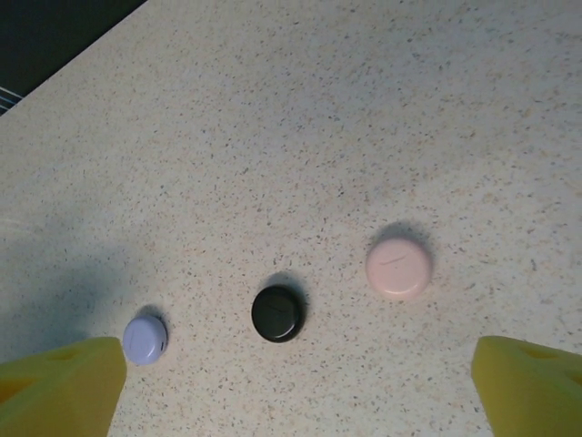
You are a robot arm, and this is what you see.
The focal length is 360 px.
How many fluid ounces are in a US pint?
16 fluid ounces
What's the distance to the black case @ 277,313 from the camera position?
About 11.8 in.
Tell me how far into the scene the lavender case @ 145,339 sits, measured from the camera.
Roughly 13.9 in from the viewpoint.
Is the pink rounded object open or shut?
shut
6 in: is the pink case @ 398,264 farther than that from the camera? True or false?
True.
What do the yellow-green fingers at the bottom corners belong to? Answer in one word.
gripper
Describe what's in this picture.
Three small rounded objects, one lavender, one black and one pink, sit spaced apart on a pale speckled surface, with yellow-green gripper fingers at the lower corners.
